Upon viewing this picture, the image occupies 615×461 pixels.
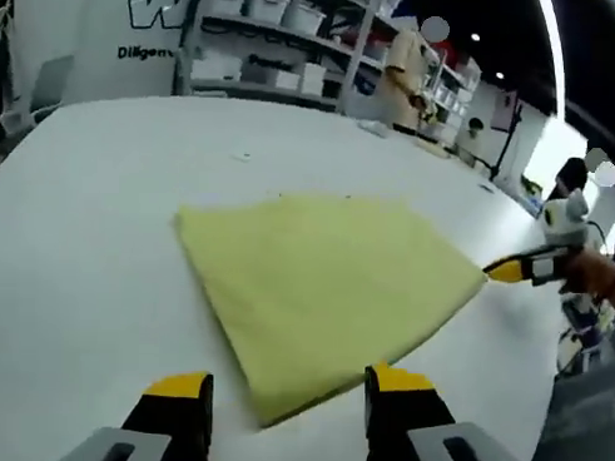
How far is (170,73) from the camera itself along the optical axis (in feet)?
6.10

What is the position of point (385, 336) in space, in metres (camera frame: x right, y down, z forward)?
(0.067, 0.087, 0.204)

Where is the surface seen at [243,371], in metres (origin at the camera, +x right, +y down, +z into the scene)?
(-0.040, 0.089, 0.148)

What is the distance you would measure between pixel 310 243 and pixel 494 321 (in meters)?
0.27

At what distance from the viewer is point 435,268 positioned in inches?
12.47

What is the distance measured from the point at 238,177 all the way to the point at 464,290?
344 millimetres

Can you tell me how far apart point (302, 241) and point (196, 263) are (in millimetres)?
112

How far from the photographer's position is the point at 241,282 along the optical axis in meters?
0.20

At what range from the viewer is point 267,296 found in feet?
0.65

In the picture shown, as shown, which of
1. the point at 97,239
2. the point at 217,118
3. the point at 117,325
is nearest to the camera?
the point at 117,325

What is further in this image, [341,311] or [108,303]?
[341,311]

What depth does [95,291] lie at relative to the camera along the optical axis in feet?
0.50

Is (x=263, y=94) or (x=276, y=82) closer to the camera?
(x=276, y=82)

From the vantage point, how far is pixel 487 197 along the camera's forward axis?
95.4 cm

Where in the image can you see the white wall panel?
(115, 16)

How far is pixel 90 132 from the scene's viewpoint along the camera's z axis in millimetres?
381

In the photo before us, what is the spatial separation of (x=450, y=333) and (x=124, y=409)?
0.940ft

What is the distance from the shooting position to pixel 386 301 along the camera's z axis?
240 mm
